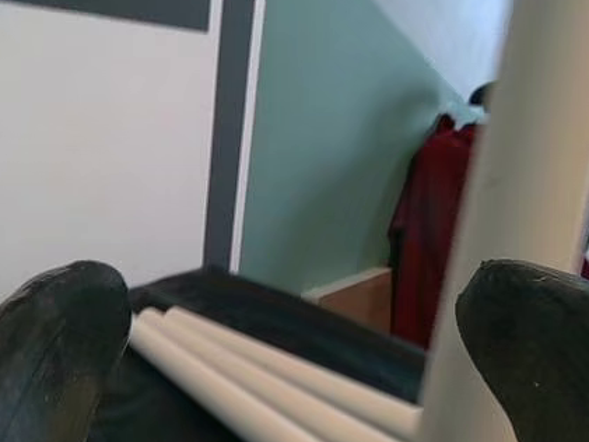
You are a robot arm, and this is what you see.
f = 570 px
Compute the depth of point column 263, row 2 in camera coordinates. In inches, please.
36.3 inches
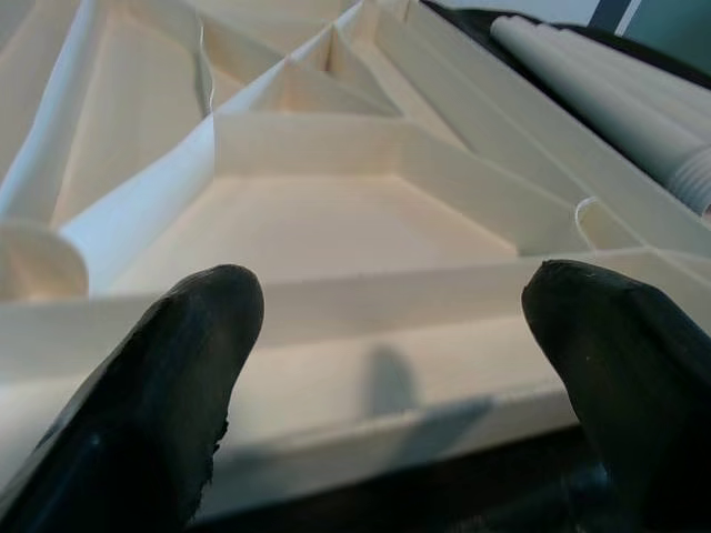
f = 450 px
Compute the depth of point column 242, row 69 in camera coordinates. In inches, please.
11.6 inches
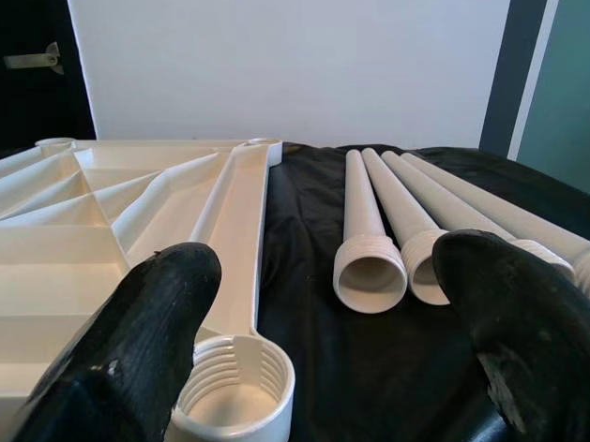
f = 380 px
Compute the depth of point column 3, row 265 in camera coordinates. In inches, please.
11.2 inches
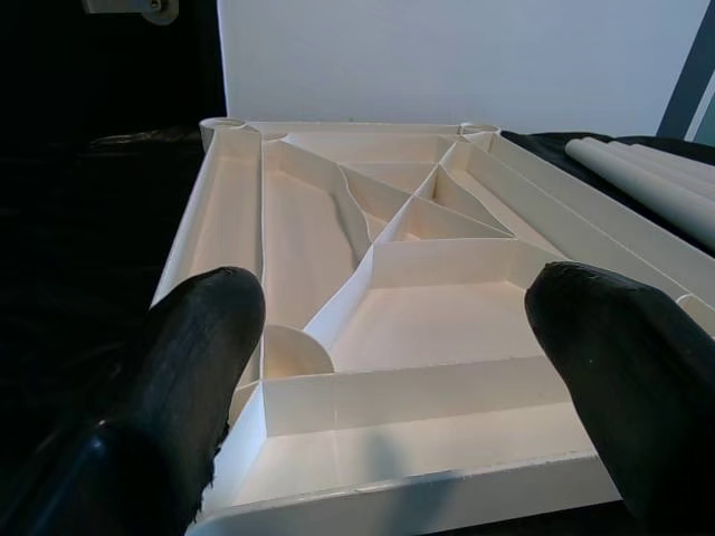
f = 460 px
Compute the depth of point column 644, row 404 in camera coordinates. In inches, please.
2.6 inches
